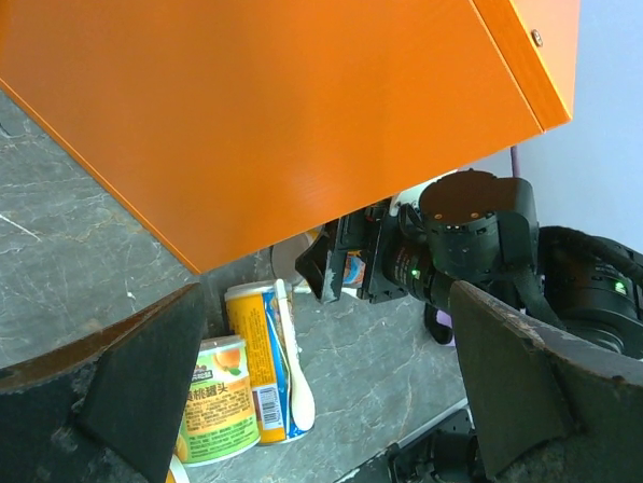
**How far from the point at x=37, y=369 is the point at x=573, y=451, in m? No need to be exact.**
About 0.10 metres.

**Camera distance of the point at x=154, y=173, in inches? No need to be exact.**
About 13 inches.

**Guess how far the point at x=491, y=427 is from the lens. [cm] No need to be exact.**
About 11 centimetres.

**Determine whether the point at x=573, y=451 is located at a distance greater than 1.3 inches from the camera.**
Yes.

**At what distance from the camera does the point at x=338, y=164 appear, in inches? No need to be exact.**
About 10 inches.

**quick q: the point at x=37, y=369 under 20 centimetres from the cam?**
Yes.

